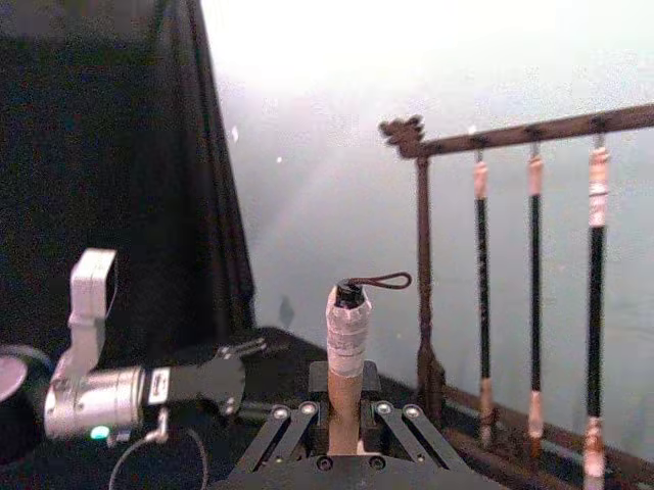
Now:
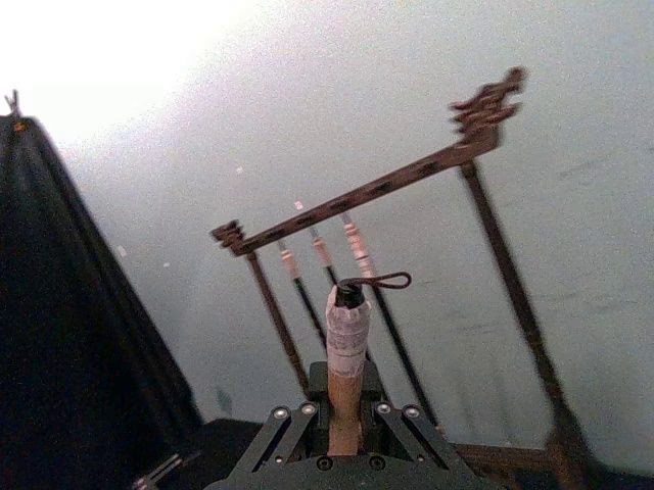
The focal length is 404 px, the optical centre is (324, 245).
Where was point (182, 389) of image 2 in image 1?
[247, 287]
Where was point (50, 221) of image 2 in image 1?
[178, 83]
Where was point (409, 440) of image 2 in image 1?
on the gripper
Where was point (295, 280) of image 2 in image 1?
[480, 201]
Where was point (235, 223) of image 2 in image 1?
[418, 119]
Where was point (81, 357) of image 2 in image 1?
[167, 223]
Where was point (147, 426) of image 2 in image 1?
[204, 309]
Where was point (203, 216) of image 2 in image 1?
[344, 119]
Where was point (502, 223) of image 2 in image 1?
out of view
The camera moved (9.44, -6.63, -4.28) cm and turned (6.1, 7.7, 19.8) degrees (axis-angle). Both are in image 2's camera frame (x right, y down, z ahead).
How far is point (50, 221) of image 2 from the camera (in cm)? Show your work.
Same point in image 1: (178, 83)
Lens distortion: small
With the camera's turn undone = (178, 83) rotated by (-6.1, -7.7, -19.8) degrees = (78, 191)
Parallax in y = 191 - 221 = -30 px
Pixels from centre = 191 - 245 = -54 px
Depth = (focal length × move down - pixels from centre × move ahead) / parallax = (404 × (-6.63) - (-54) × (-4.28)) / (-30) = (-2678.52 - 231.12) / (-30) = -2909.64 / (-30) = 97.0 cm
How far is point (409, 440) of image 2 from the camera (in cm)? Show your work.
Same point in image 1: it moves with the camera, so can't triangulate
Depth by eye ≈ 11.6 cm
